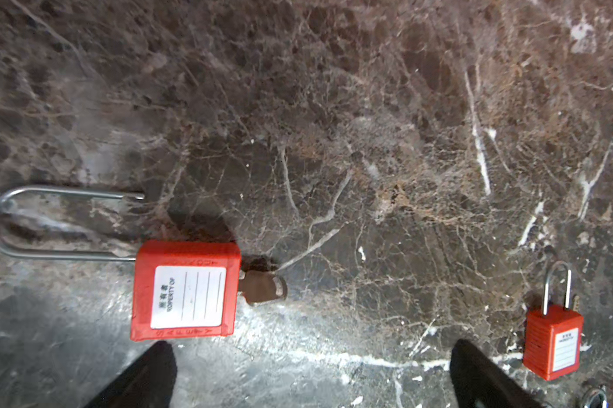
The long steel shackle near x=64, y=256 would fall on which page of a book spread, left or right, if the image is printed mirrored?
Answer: Right.
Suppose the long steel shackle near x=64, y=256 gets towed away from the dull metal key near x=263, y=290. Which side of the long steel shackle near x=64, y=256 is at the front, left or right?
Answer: Left.
